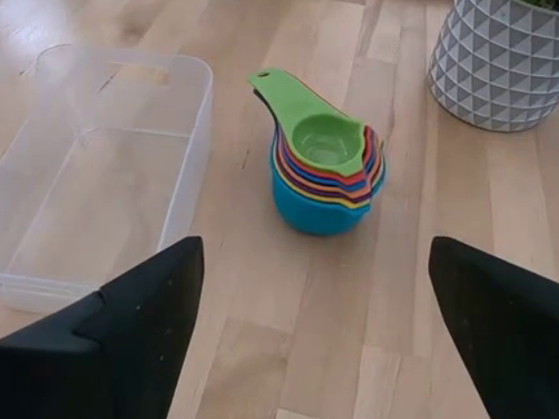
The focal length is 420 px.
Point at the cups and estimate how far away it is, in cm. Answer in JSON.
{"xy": [324, 171], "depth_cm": 28.5}
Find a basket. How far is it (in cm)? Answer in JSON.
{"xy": [73, 176], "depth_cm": 35.6}
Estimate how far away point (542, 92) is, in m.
0.366
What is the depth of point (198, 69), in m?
0.343
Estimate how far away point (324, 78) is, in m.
0.447
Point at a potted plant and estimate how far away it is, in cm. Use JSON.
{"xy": [531, 40], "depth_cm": 33.0}
